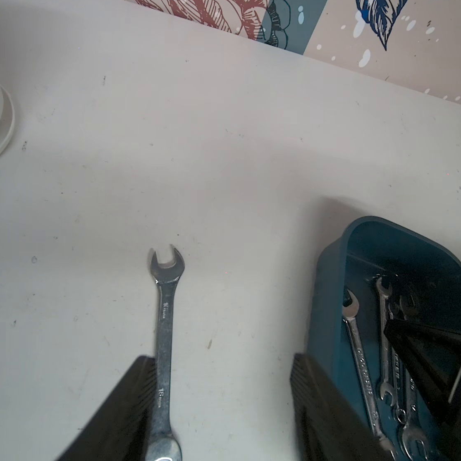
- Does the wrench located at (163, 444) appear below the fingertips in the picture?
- yes
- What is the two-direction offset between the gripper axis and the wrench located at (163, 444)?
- left by 50 mm, down by 163 mm
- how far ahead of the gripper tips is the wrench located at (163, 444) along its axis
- 52 mm
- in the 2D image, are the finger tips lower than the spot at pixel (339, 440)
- no
